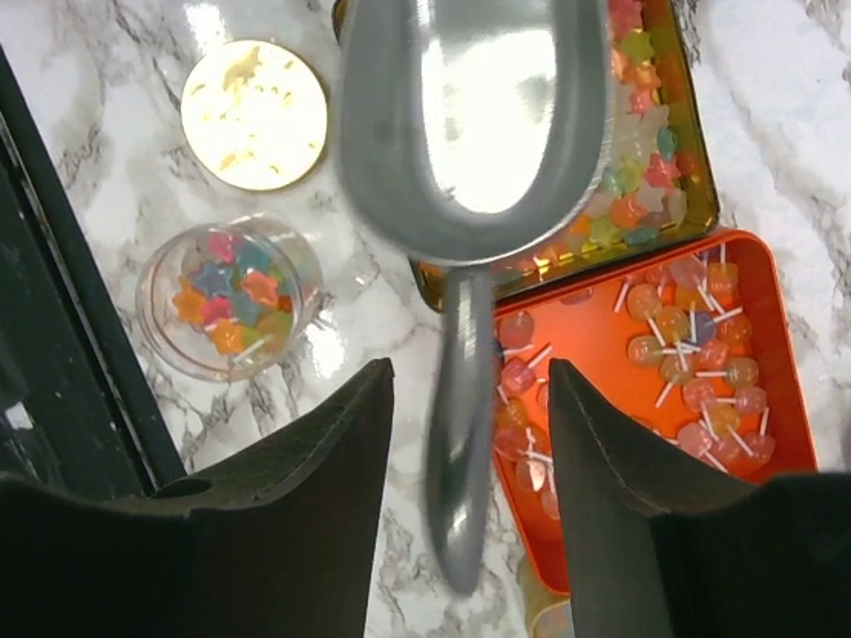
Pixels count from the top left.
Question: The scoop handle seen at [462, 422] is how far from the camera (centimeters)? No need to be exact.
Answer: The scoop handle seen at [462, 422] appears at a camera distance of 16 cm.

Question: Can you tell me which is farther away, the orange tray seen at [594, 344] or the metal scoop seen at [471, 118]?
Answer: Comparing how far the orange tray seen at [594, 344] and the metal scoop seen at [471, 118] are from the camera, the farther is the orange tray.

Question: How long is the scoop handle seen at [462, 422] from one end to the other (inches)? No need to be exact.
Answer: Based on the photo, the length of the scoop handle seen at [462, 422] is estimated at 3 in.

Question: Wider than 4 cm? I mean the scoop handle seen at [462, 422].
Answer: No

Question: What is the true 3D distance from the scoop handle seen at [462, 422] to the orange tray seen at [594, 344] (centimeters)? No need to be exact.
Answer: A string stretched from the scoop handle seen at [462, 422] to the orange tray seen at [594, 344] would measure 24 cm.

